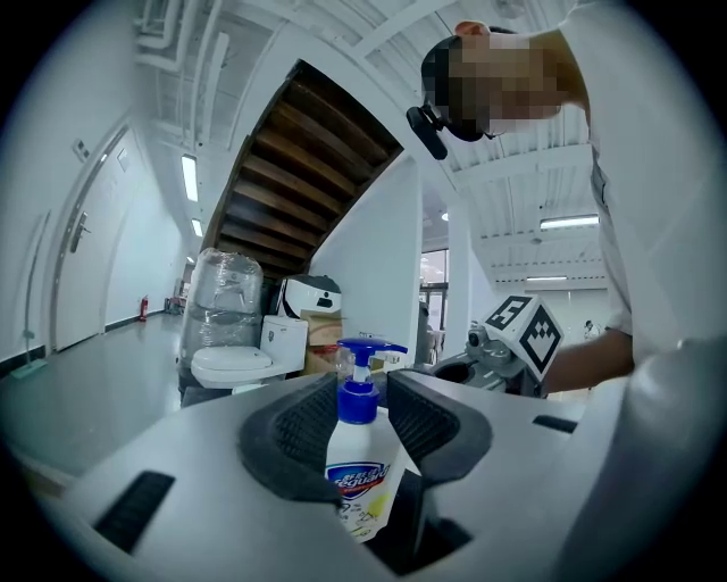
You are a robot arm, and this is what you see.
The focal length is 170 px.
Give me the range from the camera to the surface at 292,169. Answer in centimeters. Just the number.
144.8
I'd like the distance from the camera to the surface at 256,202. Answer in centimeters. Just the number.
154.5
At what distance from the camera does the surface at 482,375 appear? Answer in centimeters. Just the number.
14.6
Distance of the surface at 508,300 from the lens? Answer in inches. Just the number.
7.2
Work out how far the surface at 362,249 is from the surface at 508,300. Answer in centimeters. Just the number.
162.4
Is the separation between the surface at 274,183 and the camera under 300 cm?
Yes.
